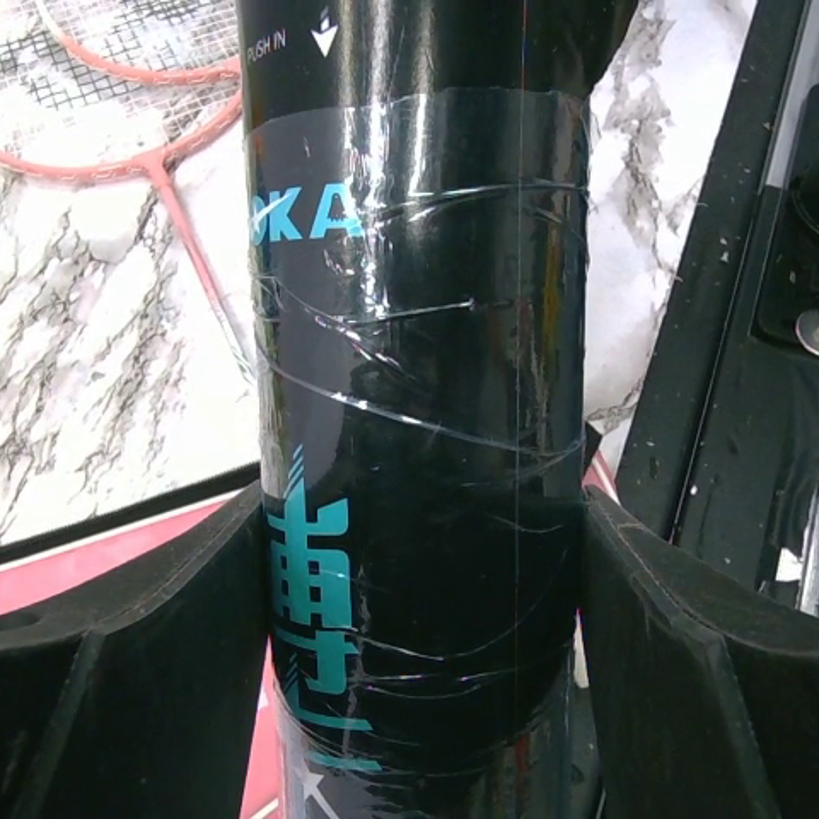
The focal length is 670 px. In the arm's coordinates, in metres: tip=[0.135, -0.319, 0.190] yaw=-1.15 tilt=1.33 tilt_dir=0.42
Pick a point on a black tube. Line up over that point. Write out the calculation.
Black tube: pixel (417, 149)
Where the gripper would land: (429, 501)
Error right in the picture ≈ 0.001 m
Error up in the picture ≈ 0.027 m
Picture right, in the arm's axes = (cos(yaw), sin(yaw)) = (cos(-1.15), sin(-1.15)) = (0.408, -0.913)
Picture up, in the arm's axes = (-sin(yaw), cos(yaw)) = (0.913, 0.408)
Move = error right × picture right + error up × picture up = 0.001 × (0.408, -0.913) + 0.027 × (0.913, 0.408) = (0.025, 0.010) m
New position = tip + move = (0.135, -0.319) + (0.025, 0.010) = (0.160, -0.309) m
Distance to move = √(0.025² + 0.010²) = 0.027 m
Lined up already (within 0.02 m)? 0.027 ≥ 0.02, so no
